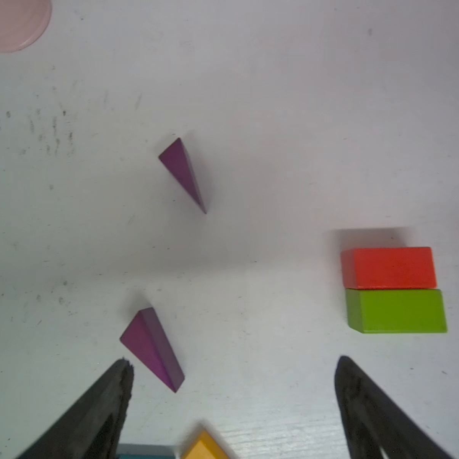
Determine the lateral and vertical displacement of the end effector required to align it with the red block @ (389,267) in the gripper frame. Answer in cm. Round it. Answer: 12 centimeters right / 3 centimeters down
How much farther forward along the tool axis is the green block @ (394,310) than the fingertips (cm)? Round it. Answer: about 8 centimeters
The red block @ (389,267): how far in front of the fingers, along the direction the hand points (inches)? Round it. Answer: about 4 inches
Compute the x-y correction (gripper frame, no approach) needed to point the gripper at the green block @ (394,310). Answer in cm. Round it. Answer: 12 centimeters right / 5 centimeters down
